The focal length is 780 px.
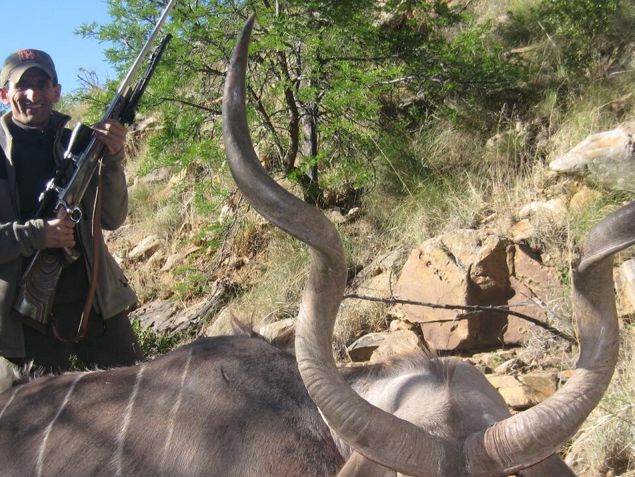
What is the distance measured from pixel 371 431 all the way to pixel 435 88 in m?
7.41

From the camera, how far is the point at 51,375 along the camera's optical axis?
4.36m

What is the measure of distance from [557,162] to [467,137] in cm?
195

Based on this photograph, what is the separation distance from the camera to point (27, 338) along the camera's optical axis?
16.2 ft

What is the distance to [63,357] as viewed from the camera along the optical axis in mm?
5056

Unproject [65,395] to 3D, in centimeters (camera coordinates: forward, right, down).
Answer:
(401, -132, 82)

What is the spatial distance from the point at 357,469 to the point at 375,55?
23.2 feet

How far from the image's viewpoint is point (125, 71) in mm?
8186

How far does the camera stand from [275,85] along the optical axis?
9.00 meters

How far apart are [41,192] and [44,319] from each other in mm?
846

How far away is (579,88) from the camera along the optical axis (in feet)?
29.8

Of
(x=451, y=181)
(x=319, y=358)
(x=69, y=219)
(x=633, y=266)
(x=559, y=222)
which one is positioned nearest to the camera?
(x=319, y=358)

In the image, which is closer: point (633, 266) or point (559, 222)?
point (633, 266)

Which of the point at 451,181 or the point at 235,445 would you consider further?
the point at 451,181

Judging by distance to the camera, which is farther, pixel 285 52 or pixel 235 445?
pixel 285 52

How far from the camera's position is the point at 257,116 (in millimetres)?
9018

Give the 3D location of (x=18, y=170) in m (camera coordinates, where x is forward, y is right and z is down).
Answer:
(5.04, -1.93, -0.44)

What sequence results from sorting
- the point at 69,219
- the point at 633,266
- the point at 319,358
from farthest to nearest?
the point at 633,266
the point at 69,219
the point at 319,358

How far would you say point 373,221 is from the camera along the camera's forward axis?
29.3 ft

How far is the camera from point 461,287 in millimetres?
6464

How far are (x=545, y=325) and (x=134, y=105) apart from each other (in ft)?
10.9

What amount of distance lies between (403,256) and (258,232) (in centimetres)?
238

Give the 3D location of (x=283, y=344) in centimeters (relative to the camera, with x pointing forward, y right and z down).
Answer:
(408, -18, 56)
